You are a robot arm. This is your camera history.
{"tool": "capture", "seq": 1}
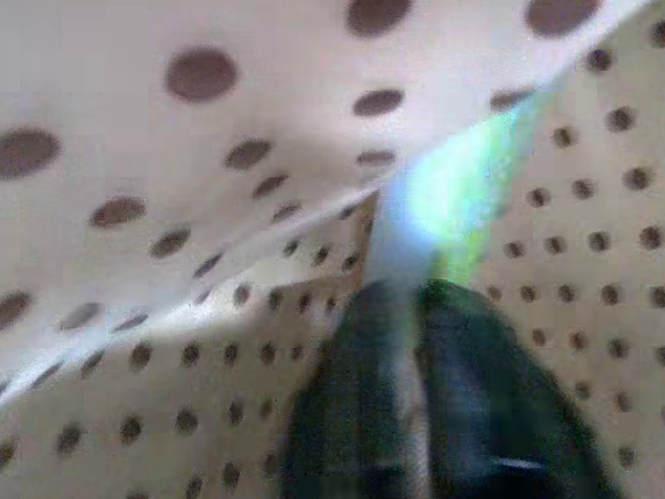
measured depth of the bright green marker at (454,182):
0.085 meters.
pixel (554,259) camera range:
0.119 meters.
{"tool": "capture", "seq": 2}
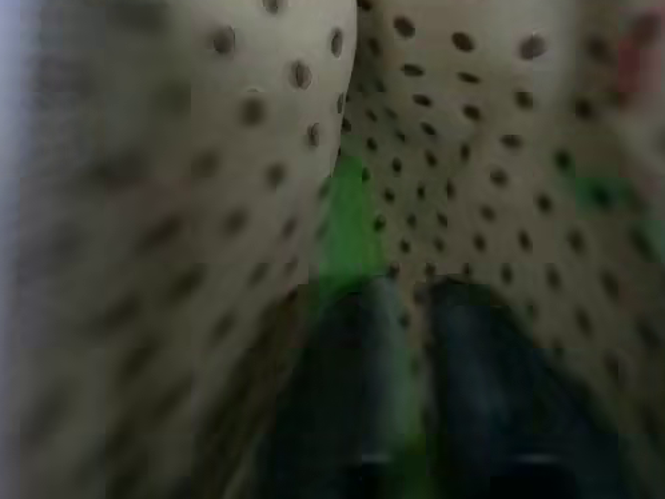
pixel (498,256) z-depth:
0.095 meters.
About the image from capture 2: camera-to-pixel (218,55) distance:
0.065 meters.
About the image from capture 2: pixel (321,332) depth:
0.076 meters.
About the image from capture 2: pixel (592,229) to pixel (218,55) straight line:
0.058 meters.
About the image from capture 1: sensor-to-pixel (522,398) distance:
0.064 meters.
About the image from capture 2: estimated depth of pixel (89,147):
0.063 meters.
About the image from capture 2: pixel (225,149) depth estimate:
0.069 meters.
